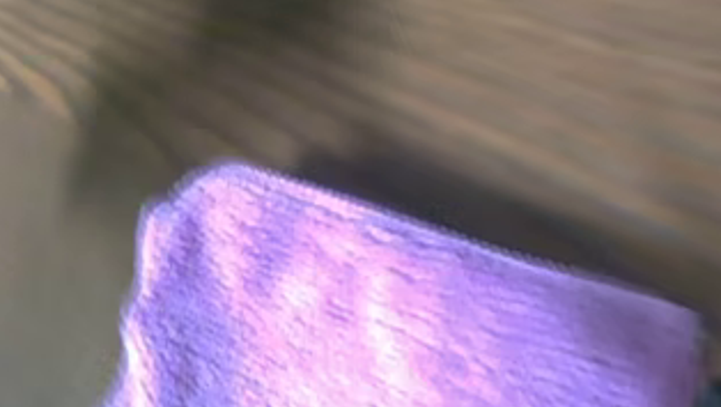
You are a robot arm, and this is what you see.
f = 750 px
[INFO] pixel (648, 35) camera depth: 9.1 inches
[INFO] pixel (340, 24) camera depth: 11.4 inches
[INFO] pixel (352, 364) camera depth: 7.6 inches
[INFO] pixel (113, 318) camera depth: 11.6 inches
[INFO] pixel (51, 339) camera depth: 12.1 inches
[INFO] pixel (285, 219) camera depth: 8.2 inches
